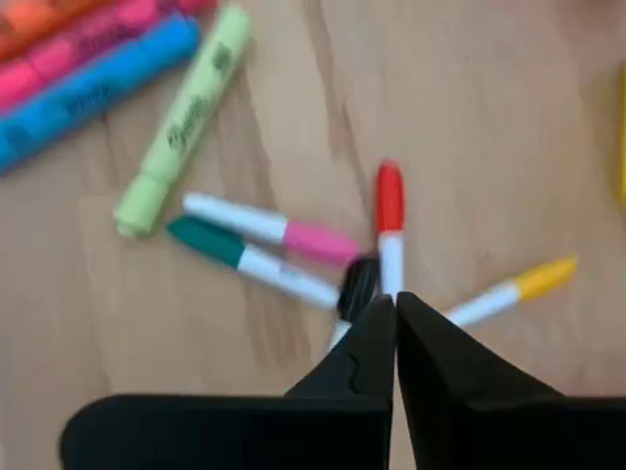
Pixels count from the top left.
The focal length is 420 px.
Checking: how far is the point at <90, 187> from my camera right now? Round it.

21 centimetres

Any idea how far the point at <89, 397> is from the point at <531, 156>? Round it.

26 centimetres

Between the point at <531, 156> and the point at <89, 397>, what's closest to the camera?

the point at <89, 397>

